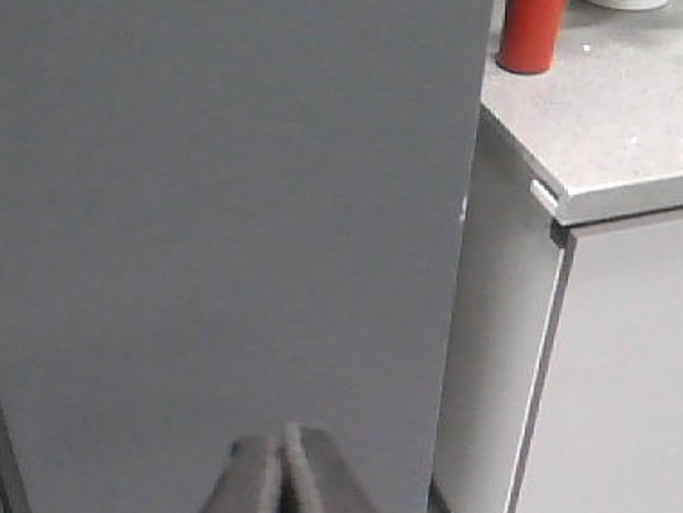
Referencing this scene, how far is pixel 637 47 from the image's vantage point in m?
1.11

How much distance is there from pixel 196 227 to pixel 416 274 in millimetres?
222

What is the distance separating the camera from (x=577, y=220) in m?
0.89

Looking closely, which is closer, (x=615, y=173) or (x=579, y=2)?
(x=615, y=173)

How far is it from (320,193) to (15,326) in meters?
0.28

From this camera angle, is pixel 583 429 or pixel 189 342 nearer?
pixel 189 342

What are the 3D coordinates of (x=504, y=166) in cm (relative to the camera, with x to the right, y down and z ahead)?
(18.2, -10.1, 100.2)

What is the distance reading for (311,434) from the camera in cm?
11.0

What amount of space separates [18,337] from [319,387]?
0.30 metres

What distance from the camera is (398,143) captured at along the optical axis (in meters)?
0.74

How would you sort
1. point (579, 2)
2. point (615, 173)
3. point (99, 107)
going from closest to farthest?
1. point (99, 107)
2. point (615, 173)
3. point (579, 2)

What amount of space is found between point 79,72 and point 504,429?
771 millimetres

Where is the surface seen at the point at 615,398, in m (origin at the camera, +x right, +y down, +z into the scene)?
(0.336, 0.175, 1.115)

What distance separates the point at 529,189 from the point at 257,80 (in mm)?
390

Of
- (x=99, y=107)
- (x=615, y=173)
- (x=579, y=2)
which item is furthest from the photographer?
(x=579, y=2)

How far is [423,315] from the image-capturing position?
867 millimetres

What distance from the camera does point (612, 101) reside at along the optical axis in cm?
100.4

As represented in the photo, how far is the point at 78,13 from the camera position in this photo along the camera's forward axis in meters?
0.60

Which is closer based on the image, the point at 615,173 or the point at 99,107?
the point at 99,107

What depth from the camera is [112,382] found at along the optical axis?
0.79 metres

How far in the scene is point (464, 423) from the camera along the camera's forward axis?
4.255ft

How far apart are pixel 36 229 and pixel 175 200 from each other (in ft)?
0.36

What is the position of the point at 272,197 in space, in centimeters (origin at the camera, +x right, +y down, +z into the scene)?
(-5.8, -5.0, 73.0)
